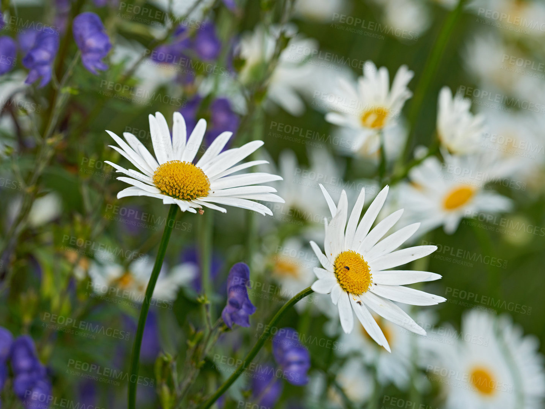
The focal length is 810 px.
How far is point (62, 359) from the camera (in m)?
0.32
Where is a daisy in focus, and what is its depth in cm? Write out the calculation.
Pixel: (192, 176)
Opposite edges: (111, 147), (283, 200)
Size in the image = √((283 - 111)² + (200 - 147)²) = 180 px
Real size ≈ 5.6 cm
Distance = focal length × real size / size in the image = 810 × 5.6 / 180 = 25.2 cm
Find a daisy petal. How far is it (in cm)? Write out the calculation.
Pixel: (406, 295)
Opposite edges: (369, 288), (444, 301)
Size in the image = √((444 - 369)² + (301 - 288)²) = 76 px
Real size ≈ 2.3 cm
Distance = focal length × real size / size in the image = 810 × 2.3 / 76 = 24.5 cm
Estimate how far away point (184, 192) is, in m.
0.25
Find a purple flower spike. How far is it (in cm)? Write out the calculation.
Pixel: (238, 297)
Opposite edges: (237, 324), (239, 262)
Size in the image = √((239 - 237)² + (324 - 262)²) = 62 px
Real size ≈ 1.9 cm
Distance = focal length × real size / size in the image = 810 × 1.9 / 62 = 24.8 cm
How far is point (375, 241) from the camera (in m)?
0.26
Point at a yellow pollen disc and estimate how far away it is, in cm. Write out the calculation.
Pixel: (181, 180)
Opposite edges: (154, 174), (210, 187)
Size in the image = √((210 - 154)² + (187 - 174)²) = 57 px
Real size ≈ 1.8 cm
Distance = focal length × real size / size in the image = 810 × 1.8 / 57 = 25.6 cm
